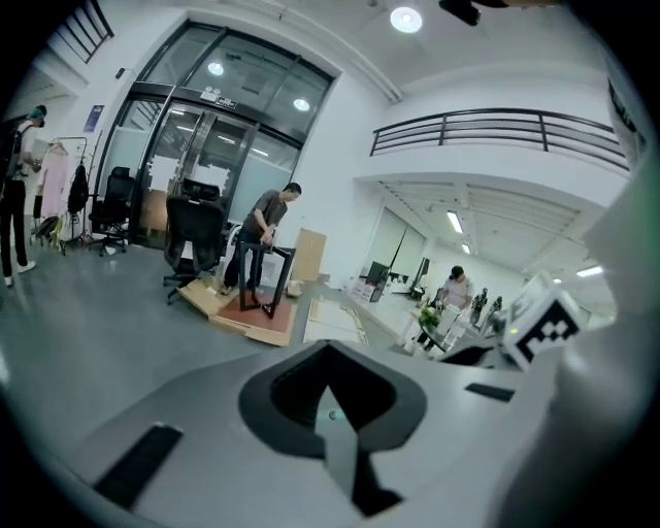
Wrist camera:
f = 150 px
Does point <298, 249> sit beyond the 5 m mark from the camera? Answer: no
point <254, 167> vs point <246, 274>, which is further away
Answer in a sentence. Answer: Point <254, 167> is farther.
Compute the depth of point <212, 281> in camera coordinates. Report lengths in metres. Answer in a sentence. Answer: It's about 1.51 m away.
